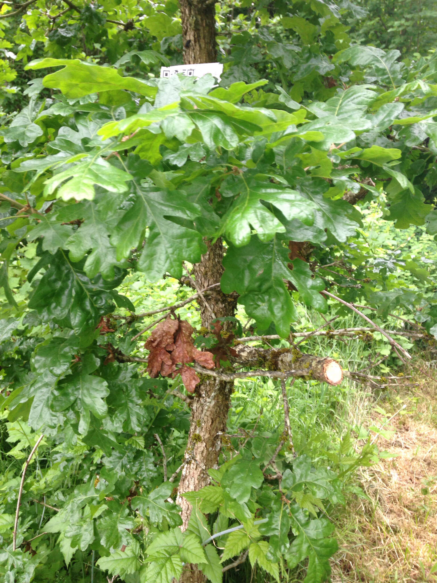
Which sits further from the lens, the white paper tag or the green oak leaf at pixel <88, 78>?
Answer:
The white paper tag.
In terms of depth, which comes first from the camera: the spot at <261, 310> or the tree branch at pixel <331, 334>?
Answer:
The spot at <261, 310>.
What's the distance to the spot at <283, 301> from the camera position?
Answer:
57.6 centimetres.
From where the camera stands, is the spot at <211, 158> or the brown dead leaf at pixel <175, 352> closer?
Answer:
The spot at <211, 158>.
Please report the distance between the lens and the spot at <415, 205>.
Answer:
73.5 centimetres.
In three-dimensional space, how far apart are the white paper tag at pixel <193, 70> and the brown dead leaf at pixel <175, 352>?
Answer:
36.4 centimetres.
